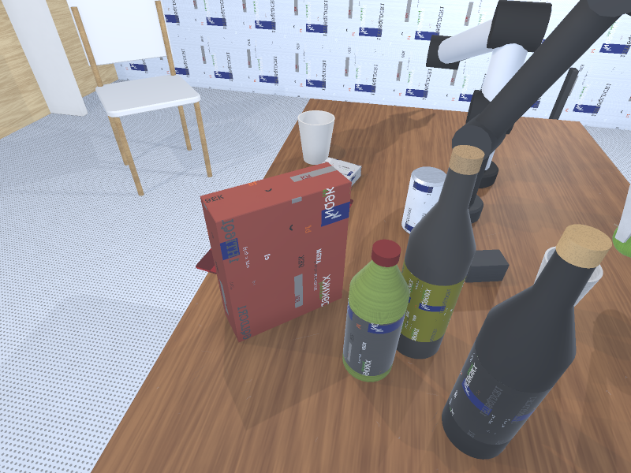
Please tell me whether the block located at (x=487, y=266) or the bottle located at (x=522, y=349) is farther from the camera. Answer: block
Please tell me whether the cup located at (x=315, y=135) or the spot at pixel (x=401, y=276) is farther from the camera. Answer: cup located at (x=315, y=135)
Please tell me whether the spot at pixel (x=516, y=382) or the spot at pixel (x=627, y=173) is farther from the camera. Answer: spot at pixel (x=627, y=173)
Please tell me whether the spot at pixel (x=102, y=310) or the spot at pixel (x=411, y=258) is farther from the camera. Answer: spot at pixel (x=102, y=310)
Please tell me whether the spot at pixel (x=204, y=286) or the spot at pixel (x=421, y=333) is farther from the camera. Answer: spot at pixel (x=204, y=286)
